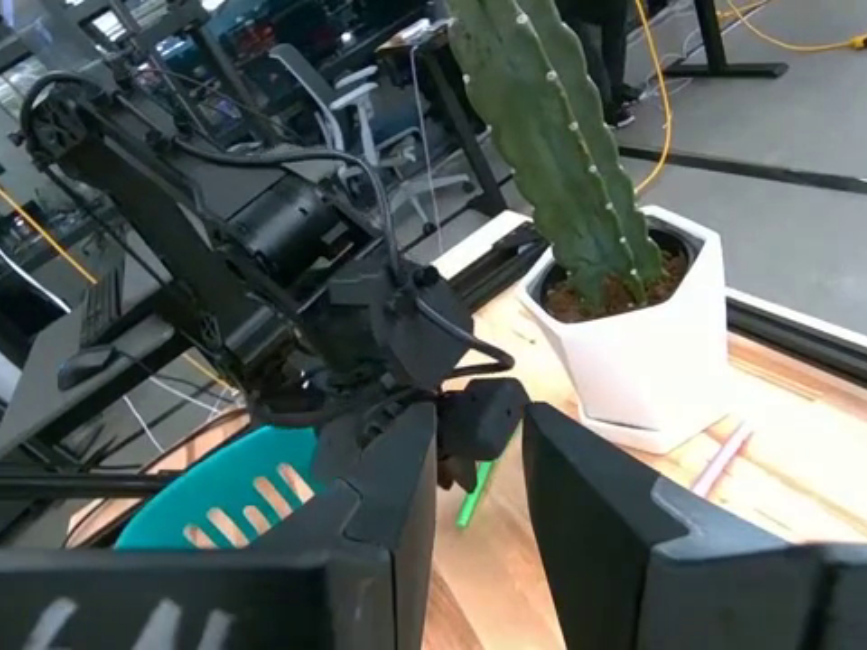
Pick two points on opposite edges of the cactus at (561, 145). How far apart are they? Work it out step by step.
Actual size ≈ 6.2 cm
Endpoints: (510, 165), (608, 128)
Apparent size = √((608 − 510)² + (165 − 128)²) = 105 px
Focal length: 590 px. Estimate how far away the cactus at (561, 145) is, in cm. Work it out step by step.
Depth = focal length × actual size / apparent size = 590 × 6.2 / 105 = 34.8 cm
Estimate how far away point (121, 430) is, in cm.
303.3
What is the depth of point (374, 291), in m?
0.347
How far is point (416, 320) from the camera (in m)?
0.353
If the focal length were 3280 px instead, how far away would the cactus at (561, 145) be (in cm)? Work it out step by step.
Depth = focal length × actual size / apparent size = 3280 × 6.2 / 105 = 193.7 cm
